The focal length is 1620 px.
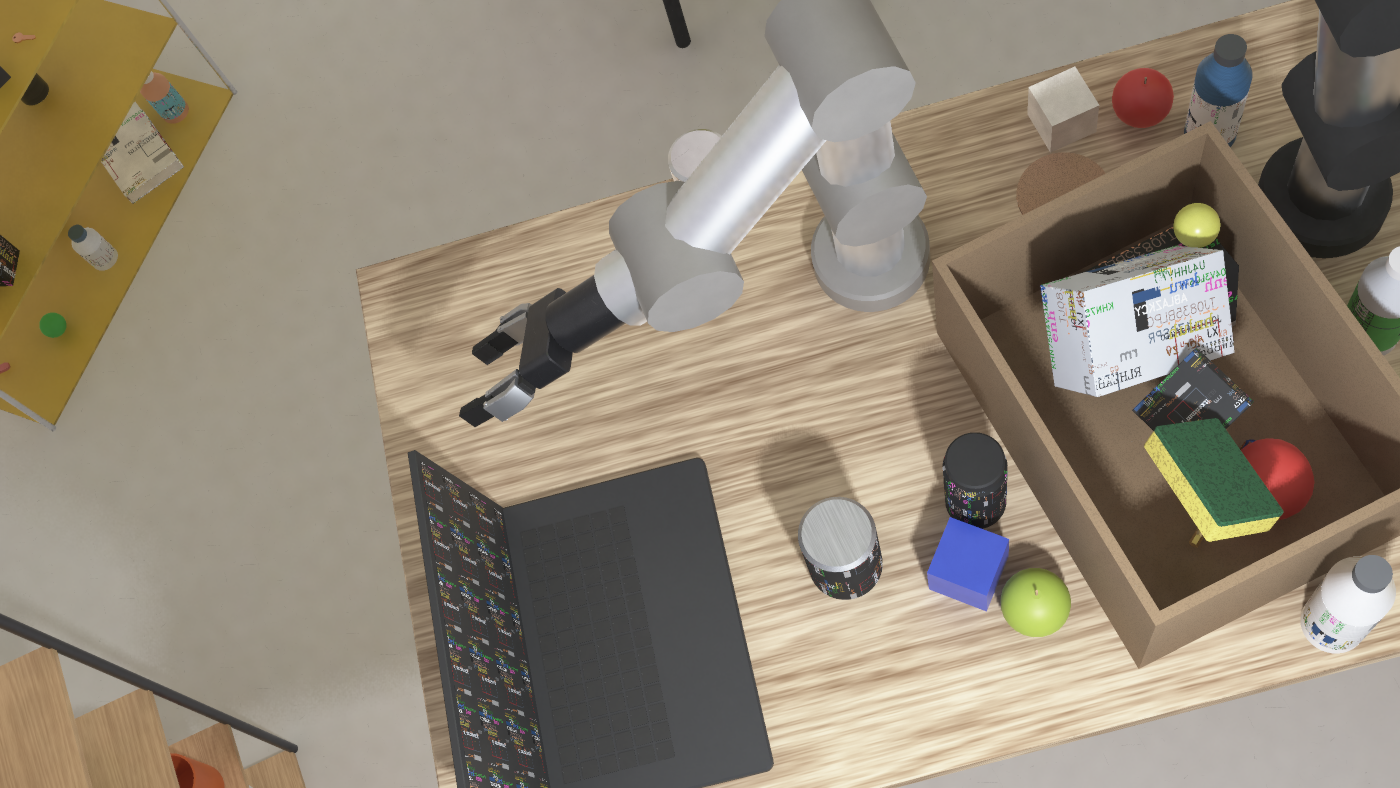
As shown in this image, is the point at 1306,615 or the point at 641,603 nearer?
the point at 1306,615

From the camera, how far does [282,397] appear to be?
2.836m

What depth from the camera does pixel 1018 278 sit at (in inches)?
64.74

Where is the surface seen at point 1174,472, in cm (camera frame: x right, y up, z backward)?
(41.9, -6.9, -142.9)

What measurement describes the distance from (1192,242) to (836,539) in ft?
1.443

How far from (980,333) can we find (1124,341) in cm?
13.0

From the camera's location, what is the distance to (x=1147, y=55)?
178.1cm

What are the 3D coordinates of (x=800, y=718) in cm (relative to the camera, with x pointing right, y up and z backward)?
(9.8, -31.5, -157.2)

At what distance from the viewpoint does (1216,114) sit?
1.651 m

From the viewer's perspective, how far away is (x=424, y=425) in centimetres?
175.6

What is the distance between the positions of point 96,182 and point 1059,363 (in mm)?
2177

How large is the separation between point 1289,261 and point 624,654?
0.739 m

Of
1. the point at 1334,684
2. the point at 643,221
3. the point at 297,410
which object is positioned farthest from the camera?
the point at 297,410

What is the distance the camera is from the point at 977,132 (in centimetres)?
178.0

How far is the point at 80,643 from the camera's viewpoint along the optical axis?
272.3 centimetres

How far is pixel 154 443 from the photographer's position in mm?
2843

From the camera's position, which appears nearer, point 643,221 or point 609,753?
point 643,221
